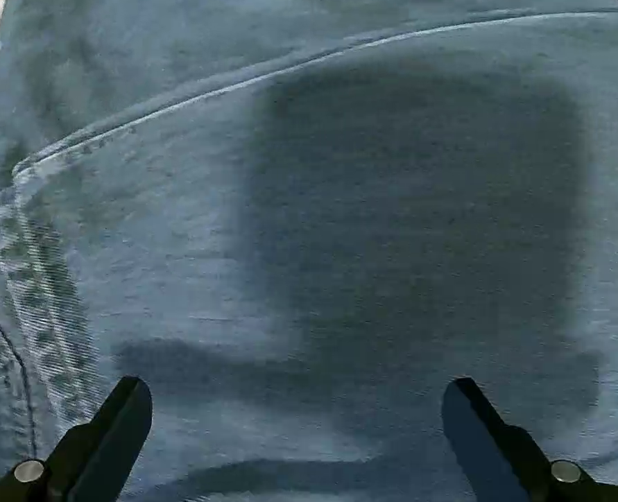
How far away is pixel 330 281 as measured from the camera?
160 millimetres

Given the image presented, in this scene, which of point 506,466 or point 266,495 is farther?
point 266,495

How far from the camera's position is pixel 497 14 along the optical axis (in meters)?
0.148

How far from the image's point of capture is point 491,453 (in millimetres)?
81

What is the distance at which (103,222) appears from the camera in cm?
16.4

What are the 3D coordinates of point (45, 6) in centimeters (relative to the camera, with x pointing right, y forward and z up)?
(-12.8, 15.1, 12.3)

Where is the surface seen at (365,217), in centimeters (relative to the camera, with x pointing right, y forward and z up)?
(2.1, 15.7, 1.3)

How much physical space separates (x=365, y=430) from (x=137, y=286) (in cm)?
11.3

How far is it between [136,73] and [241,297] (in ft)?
0.359

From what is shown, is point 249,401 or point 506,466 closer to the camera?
point 506,466

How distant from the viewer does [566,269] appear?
6.03 inches

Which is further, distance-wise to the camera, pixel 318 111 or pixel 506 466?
pixel 318 111

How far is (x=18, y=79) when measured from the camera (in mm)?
160

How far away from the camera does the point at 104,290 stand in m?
0.167

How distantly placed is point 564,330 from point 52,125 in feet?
0.818

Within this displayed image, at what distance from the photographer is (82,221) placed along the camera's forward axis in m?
0.164

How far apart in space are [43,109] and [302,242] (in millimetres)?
141

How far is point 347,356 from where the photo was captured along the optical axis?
0.528 feet

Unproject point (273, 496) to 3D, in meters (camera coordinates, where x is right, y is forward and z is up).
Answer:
(-0.015, 0.161, -0.107)

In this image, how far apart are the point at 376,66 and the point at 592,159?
4.01 inches

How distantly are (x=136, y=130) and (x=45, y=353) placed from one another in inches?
4.50
